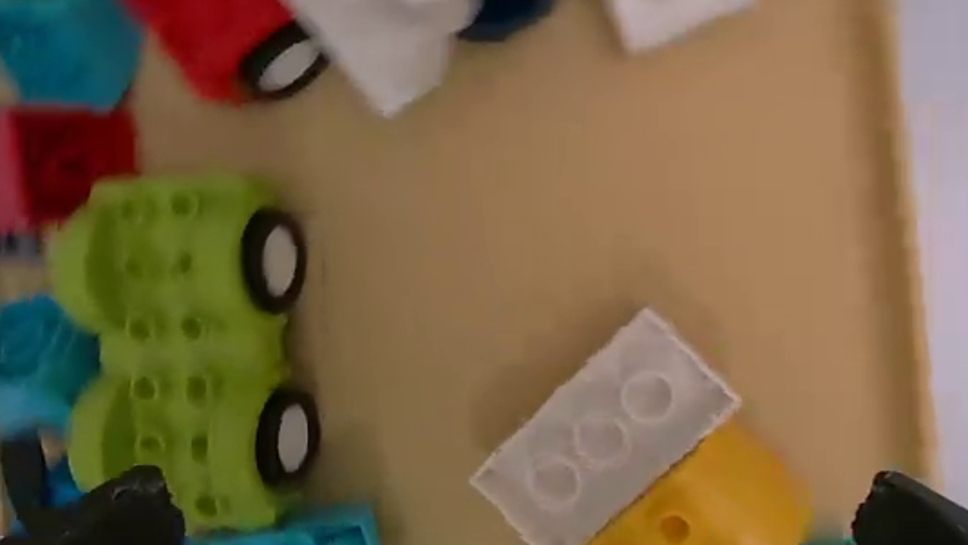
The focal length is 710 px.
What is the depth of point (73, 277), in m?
0.185
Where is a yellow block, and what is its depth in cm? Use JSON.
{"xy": [715, 527], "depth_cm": 16.2}
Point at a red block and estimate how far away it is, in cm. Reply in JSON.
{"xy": [44, 156], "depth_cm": 19.3}
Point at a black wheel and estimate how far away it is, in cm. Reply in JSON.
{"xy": [288, 60], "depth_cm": 18.3}
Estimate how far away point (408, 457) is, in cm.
20.1
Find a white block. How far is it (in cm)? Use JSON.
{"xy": [637, 408], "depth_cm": 17.4}
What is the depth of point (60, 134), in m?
0.197
